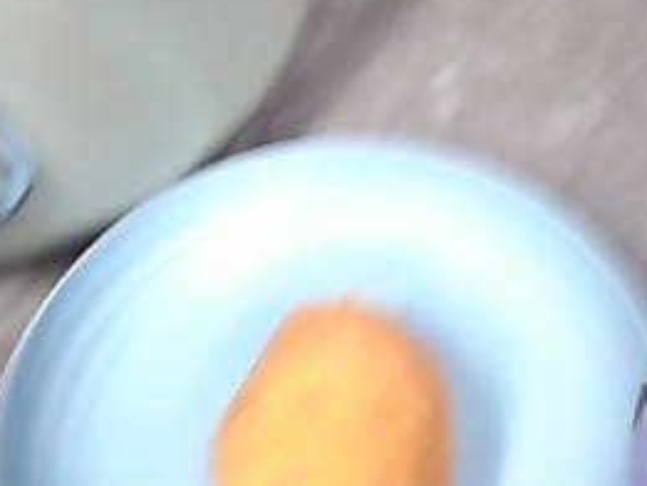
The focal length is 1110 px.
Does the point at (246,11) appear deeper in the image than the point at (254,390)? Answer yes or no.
Yes.
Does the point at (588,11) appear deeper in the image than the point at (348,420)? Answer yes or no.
Yes.
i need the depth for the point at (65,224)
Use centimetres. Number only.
36.9
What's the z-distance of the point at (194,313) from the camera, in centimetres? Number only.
37.5
